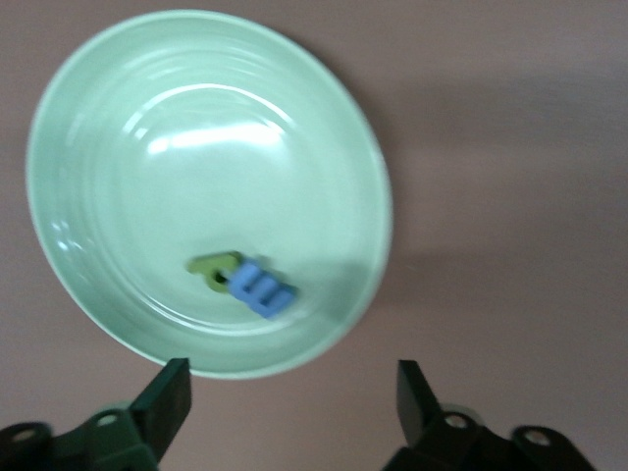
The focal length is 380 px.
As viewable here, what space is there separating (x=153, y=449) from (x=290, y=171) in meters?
0.14

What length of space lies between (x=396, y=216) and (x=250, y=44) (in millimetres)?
116

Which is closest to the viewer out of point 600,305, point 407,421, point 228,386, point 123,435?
point 123,435

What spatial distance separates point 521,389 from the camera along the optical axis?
239mm

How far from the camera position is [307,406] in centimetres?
26.3

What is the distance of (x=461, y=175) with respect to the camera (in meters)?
0.20

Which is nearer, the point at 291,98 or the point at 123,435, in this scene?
the point at 123,435

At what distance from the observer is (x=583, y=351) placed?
0.741 ft

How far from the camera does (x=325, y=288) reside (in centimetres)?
22.4

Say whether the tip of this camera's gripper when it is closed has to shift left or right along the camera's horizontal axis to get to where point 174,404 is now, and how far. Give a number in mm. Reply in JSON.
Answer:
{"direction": "left", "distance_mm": 41}

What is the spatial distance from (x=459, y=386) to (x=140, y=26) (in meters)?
0.27

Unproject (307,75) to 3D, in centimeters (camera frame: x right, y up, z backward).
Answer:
(-0.5, 7.8, -18.0)

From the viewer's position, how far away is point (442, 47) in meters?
0.19

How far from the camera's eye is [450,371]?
24.1 centimetres

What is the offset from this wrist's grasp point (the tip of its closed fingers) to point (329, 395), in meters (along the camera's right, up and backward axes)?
(0.019, -0.044, -0.094)

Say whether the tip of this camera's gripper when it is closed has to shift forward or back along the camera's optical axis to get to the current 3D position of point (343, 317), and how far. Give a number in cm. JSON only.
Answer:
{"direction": "forward", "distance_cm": 4.9}

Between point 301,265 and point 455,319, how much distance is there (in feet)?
0.33

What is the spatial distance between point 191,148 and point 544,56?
7.38 inches

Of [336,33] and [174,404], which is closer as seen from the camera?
[174,404]

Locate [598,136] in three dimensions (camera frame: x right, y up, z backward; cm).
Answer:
(14.2, 5.2, -19.0)

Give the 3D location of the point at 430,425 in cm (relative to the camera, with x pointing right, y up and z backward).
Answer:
(3.3, -5.4, -10.9)

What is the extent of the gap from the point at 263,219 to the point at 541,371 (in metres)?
0.19

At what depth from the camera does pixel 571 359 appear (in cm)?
22.8

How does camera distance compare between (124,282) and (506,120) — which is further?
(124,282)

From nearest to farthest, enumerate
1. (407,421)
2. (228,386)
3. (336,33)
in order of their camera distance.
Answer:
(407,421) < (336,33) < (228,386)

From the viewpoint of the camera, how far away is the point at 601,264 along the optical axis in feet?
0.69

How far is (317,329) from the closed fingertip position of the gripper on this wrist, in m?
0.06
